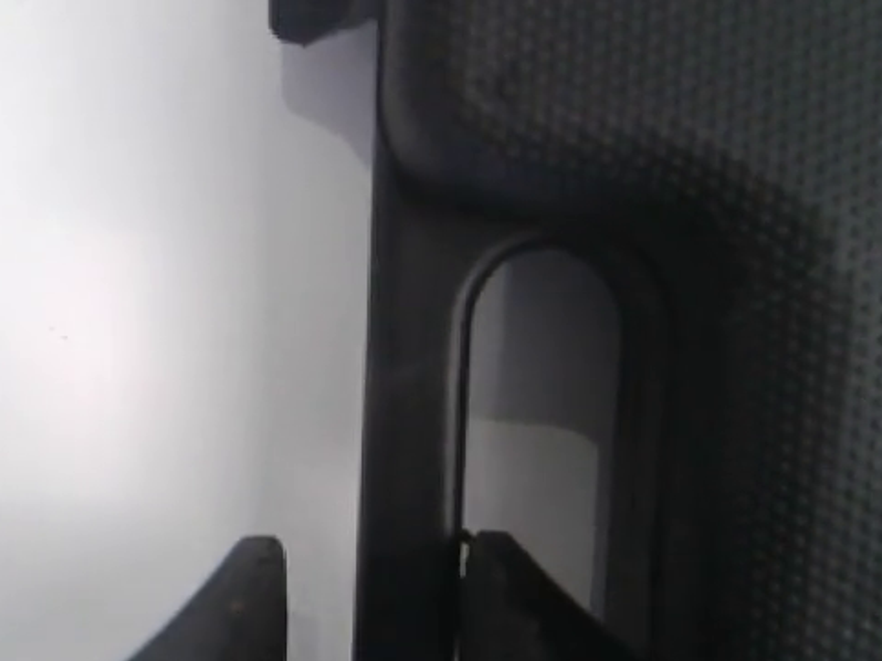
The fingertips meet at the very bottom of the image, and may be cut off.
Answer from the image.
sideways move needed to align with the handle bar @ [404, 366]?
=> right by 4 millimetres
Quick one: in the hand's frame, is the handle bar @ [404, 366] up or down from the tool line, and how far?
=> up by 34 millimetres
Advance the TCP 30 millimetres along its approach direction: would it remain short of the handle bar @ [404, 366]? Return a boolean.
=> false
